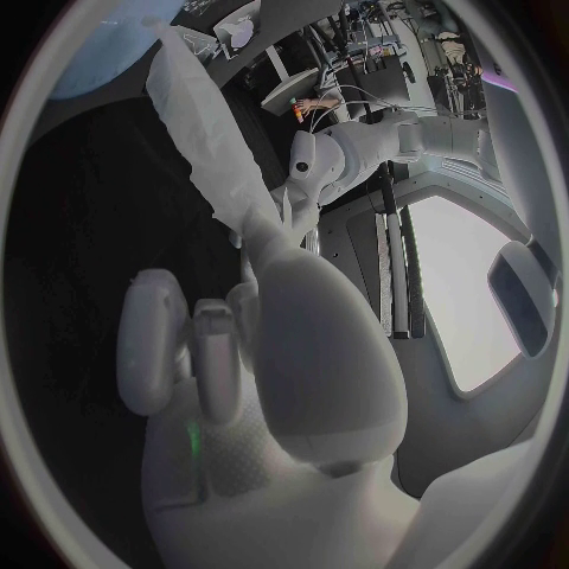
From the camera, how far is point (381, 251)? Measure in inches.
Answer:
Looks like 18.6 inches.
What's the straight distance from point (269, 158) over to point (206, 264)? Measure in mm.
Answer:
I get 1661 millimetres.
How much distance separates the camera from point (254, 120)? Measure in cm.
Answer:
I'd estimate 166.7 centimetres.
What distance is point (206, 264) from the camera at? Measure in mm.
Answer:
Around 697 millimetres.
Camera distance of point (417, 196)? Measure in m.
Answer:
1.707 metres.
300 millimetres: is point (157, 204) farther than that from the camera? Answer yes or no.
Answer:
Yes
